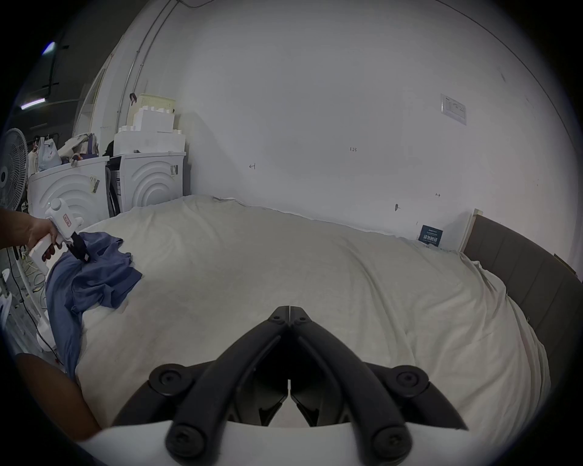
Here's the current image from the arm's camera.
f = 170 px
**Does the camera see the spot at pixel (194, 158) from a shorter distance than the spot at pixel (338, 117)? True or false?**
false

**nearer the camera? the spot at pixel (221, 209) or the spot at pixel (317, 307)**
the spot at pixel (317, 307)

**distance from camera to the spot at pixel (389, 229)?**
98.1 cm

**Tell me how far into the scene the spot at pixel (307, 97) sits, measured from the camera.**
86.4 cm

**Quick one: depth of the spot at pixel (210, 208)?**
87.0 cm

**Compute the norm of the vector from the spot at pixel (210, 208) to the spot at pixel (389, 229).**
106.7 cm

